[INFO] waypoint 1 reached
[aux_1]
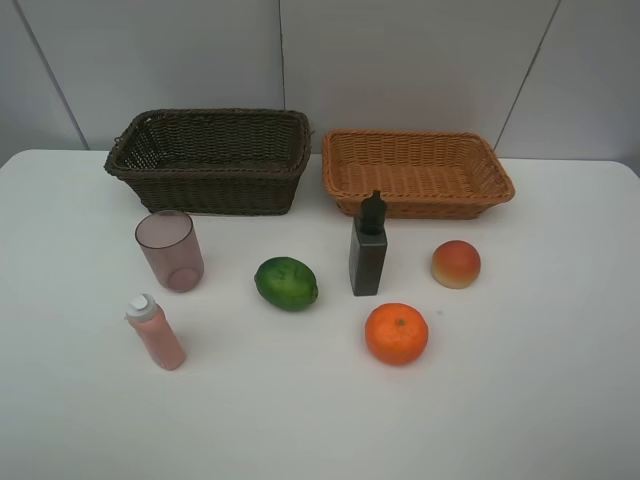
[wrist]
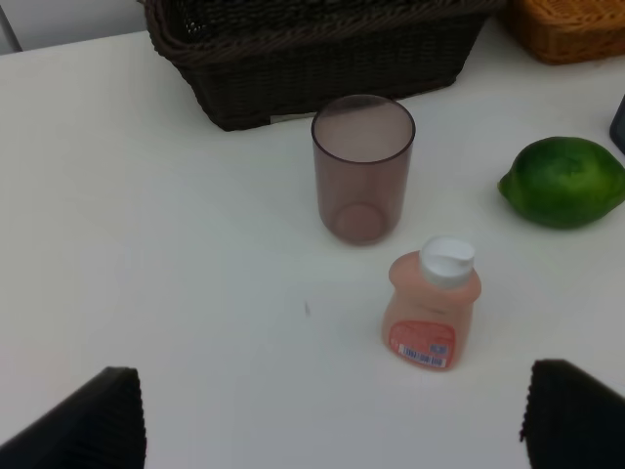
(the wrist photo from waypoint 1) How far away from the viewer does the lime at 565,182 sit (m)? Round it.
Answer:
0.42 metres
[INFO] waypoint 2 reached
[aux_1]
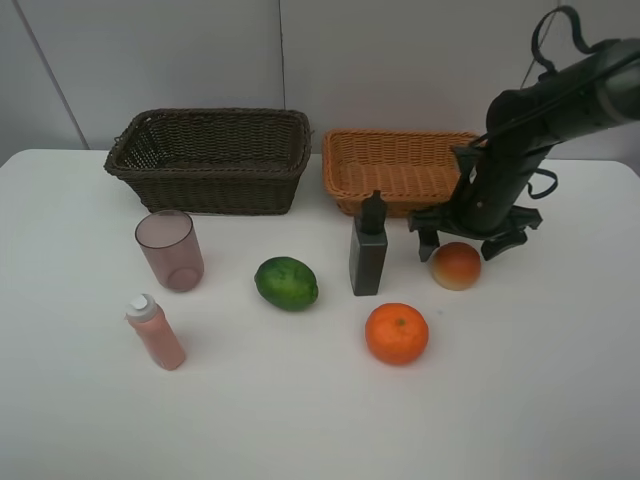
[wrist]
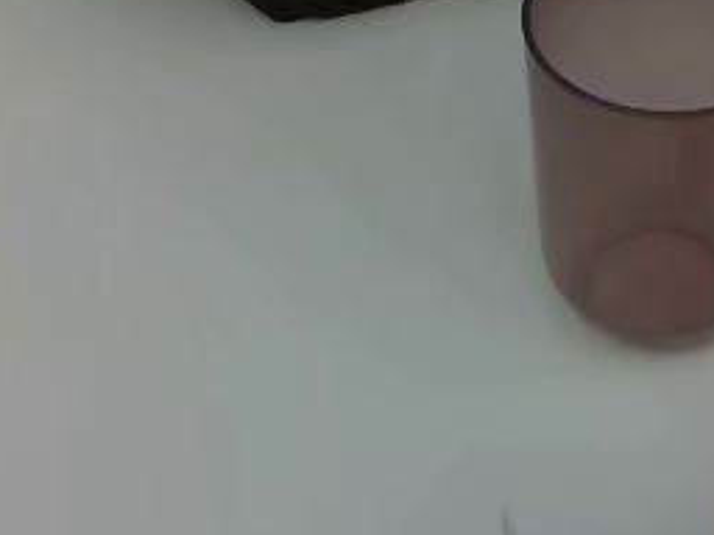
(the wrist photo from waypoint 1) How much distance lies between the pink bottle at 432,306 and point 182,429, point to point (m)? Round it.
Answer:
0.18 metres
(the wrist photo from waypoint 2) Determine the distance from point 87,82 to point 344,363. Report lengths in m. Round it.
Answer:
0.14 metres
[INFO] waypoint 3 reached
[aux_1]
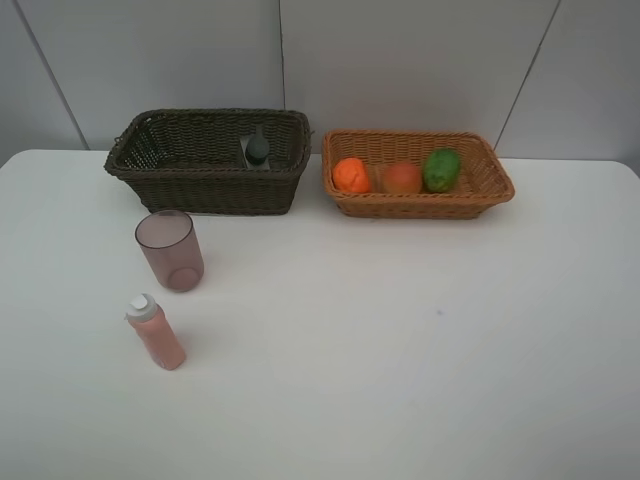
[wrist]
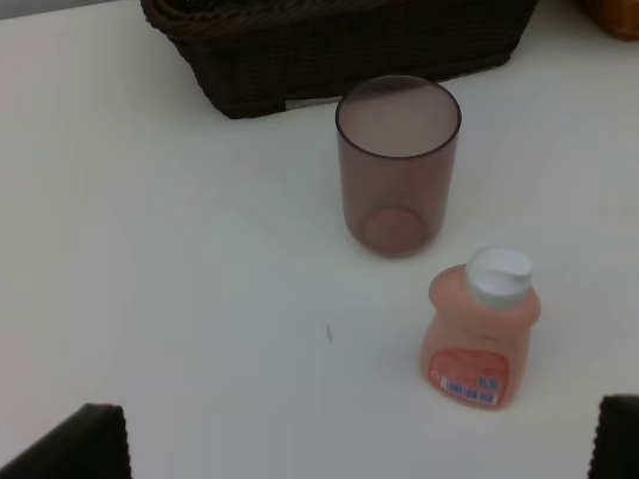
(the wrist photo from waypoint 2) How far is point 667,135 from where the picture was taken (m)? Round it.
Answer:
0.37 metres
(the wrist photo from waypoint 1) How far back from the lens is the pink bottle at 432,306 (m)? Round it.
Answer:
0.33 metres
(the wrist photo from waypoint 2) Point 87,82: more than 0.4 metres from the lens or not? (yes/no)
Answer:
yes
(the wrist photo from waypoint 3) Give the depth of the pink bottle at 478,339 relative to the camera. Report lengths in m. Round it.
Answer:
0.34 metres
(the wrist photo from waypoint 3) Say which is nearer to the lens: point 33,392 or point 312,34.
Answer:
point 33,392
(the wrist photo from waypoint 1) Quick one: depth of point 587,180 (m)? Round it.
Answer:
0.42 metres
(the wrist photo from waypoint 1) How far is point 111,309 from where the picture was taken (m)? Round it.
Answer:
0.43 metres
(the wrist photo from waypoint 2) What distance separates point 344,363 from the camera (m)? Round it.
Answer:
0.46 metres
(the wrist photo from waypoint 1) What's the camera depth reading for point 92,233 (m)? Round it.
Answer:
0.48 metres
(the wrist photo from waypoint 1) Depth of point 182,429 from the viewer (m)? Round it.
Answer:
0.37 metres
